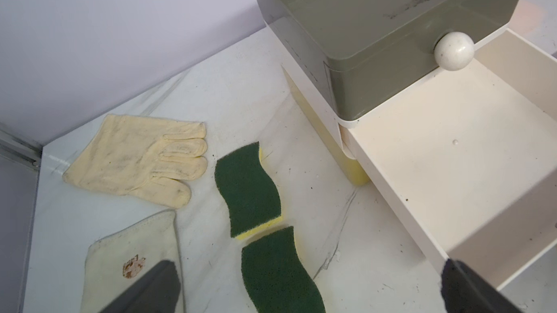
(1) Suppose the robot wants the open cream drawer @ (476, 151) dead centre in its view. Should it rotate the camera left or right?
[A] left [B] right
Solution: B
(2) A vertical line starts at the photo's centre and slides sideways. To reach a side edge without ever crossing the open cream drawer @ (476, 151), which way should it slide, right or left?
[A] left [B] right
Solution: A
